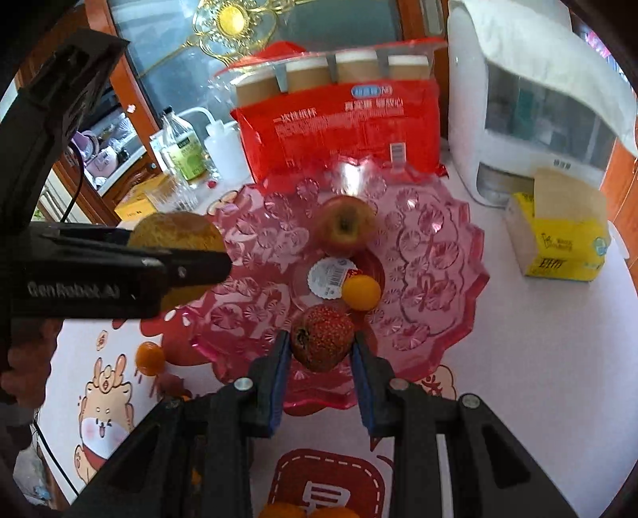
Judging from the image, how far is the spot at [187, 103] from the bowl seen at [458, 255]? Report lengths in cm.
61.4
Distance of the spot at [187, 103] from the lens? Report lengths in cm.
40.0
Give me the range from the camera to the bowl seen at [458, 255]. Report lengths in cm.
18.0
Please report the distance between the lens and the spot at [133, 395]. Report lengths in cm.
21.2
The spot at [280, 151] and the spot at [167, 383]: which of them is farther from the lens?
spot at [280, 151]
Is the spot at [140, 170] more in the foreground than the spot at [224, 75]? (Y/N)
N
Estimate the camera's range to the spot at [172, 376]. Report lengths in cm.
20.1
